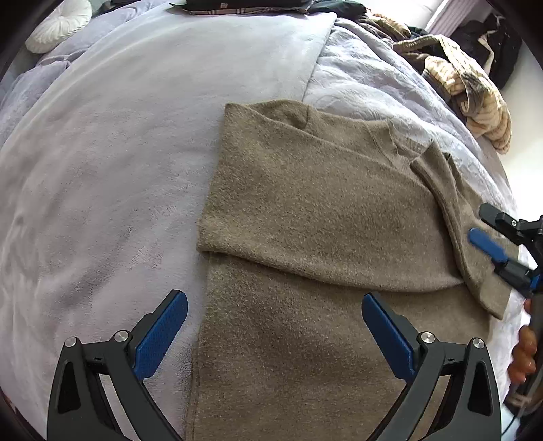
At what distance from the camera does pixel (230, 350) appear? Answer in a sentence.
Pixel (230, 350) sits 12.1cm from the camera.

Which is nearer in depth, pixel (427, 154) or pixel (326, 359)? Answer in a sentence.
In the comparison between pixel (427, 154) and pixel (326, 359), the closer to the camera is pixel (326, 359).

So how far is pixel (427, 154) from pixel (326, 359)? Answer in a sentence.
Pixel (326, 359) lies at a distance from pixel (427, 154) of about 26.0cm.

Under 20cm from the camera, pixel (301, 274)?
yes

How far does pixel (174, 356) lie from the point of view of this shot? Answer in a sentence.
Along the camera's viewing axis, pixel (174, 356) is 11.4cm out.

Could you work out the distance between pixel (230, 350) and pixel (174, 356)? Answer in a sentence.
From pixel (230, 350) to pixel (174, 356) it is 4.1cm.

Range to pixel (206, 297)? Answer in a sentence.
From the lens, pixel (206, 297) is about 12.7cm away.

